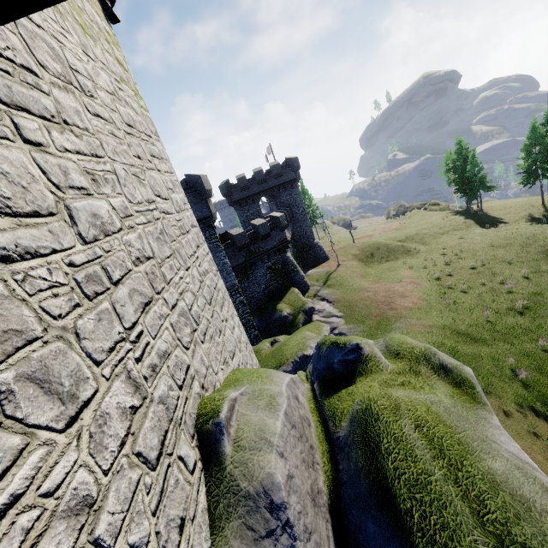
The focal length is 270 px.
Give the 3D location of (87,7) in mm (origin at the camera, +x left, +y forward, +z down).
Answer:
(3401, 5004, -4871)

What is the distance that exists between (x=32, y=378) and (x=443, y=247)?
42595 mm

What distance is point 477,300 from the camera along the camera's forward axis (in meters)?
24.3

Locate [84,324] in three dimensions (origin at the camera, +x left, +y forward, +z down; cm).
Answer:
(148, 214, 39)

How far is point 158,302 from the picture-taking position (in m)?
3.50

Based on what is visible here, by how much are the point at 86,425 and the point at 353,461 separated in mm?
3452

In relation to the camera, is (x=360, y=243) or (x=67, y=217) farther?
(x=360, y=243)

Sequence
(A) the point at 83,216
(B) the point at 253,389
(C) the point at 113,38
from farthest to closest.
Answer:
1. (C) the point at 113,38
2. (B) the point at 253,389
3. (A) the point at 83,216

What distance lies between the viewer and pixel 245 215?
4044cm

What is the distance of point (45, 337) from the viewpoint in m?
1.77

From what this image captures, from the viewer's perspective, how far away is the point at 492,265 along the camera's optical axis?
29.3 m

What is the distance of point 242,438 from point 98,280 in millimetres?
2493

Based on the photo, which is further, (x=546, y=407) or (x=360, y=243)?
(x=360, y=243)

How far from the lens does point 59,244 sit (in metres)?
2.19

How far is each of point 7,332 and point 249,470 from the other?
280 cm

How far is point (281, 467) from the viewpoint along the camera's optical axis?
10.9 feet

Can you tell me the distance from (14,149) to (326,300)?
29592 millimetres

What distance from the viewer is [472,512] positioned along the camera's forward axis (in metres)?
2.95

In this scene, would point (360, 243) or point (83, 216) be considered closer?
point (83, 216)

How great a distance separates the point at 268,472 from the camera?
3.21 meters

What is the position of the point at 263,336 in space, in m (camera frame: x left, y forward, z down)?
(1.15, 29.45, 6.77)

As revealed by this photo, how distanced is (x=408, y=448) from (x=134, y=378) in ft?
10.8

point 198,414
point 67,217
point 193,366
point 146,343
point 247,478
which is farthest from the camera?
point 193,366
